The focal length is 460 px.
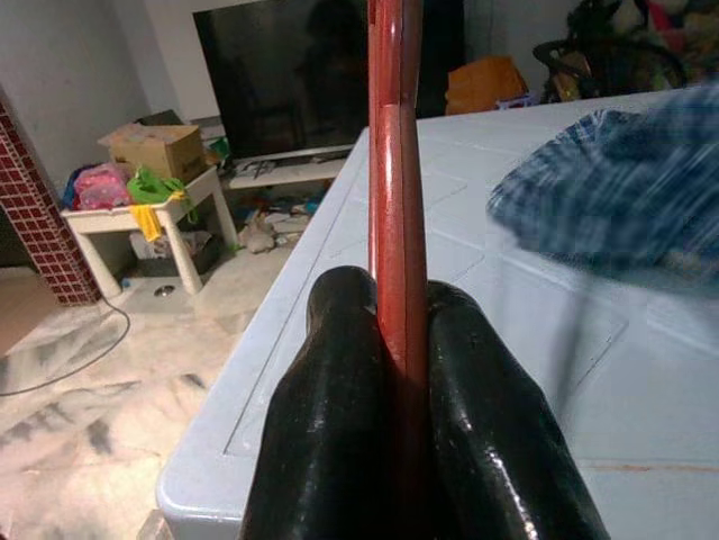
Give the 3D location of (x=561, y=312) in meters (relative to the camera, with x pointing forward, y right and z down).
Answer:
(0.282, 0.124, 0.027)

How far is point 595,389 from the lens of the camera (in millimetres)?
223

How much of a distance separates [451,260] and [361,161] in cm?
33.8

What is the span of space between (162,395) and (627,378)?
1.398 metres

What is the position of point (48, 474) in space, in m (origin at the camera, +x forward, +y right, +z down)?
(1.164, -0.810, 0.530)

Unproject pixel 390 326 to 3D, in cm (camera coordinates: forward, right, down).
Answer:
(7.3, 0.4, 0.9)

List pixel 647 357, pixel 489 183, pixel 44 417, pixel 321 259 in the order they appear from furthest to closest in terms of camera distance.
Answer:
pixel 44 417 → pixel 489 183 → pixel 321 259 → pixel 647 357

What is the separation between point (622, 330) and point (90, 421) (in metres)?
1.474

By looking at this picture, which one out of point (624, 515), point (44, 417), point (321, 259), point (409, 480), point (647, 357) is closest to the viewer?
point (409, 480)

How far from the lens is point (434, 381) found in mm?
65

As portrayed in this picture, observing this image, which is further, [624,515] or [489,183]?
[489,183]

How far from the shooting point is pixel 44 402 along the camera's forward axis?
1.416 meters

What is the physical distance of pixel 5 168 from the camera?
1.637 metres

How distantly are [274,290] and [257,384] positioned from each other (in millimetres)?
109

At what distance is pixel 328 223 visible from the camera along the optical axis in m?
0.465

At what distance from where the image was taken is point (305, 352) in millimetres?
69

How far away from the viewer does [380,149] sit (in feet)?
0.326

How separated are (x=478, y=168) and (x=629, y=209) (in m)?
0.286

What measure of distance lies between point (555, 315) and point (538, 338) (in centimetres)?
2.6

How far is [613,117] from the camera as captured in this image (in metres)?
0.362

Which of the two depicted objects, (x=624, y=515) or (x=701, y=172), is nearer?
(x=624, y=515)

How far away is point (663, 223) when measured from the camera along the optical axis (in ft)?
0.881

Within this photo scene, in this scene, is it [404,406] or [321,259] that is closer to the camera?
[404,406]
